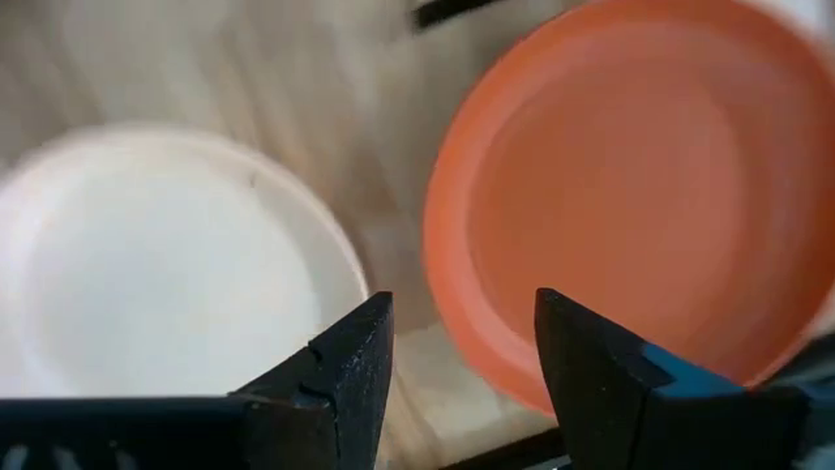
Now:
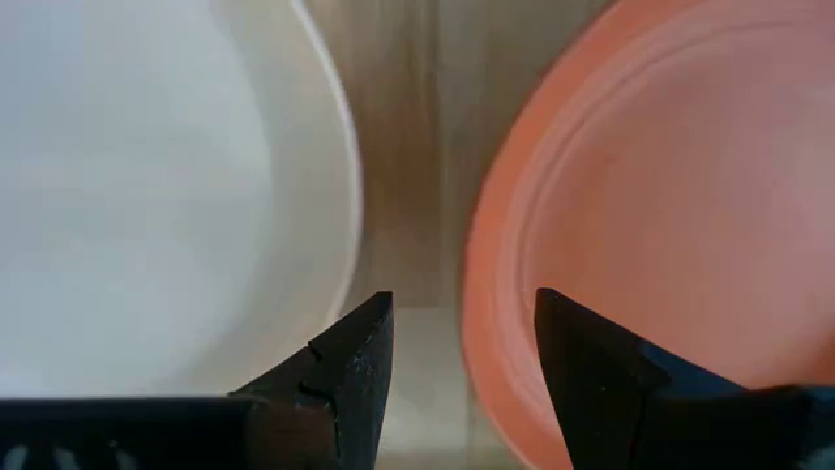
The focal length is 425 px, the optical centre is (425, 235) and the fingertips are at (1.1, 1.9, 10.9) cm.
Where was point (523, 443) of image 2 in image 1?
[517, 389]
